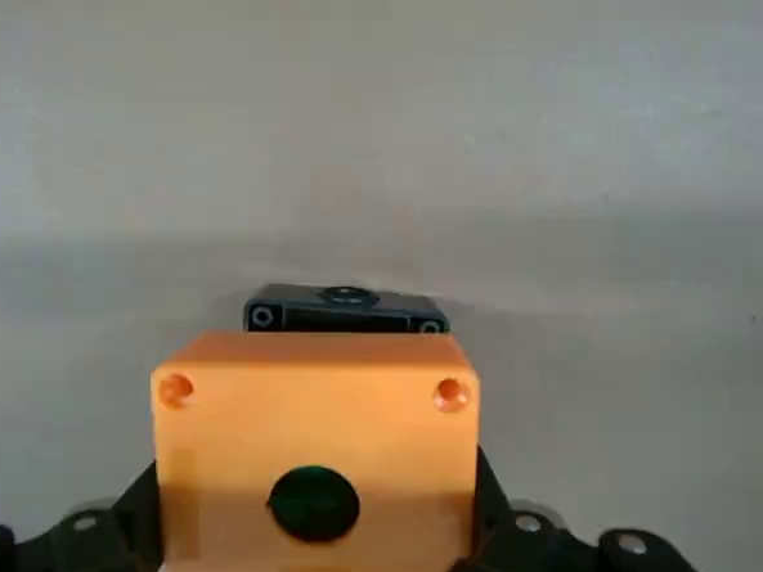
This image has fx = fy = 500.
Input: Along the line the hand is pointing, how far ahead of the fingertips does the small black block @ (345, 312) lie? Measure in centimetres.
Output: 1.7
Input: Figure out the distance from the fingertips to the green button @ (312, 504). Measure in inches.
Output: 1.6
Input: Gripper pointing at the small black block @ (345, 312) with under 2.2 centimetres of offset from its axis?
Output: no
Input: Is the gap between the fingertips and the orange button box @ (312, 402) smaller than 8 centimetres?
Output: yes
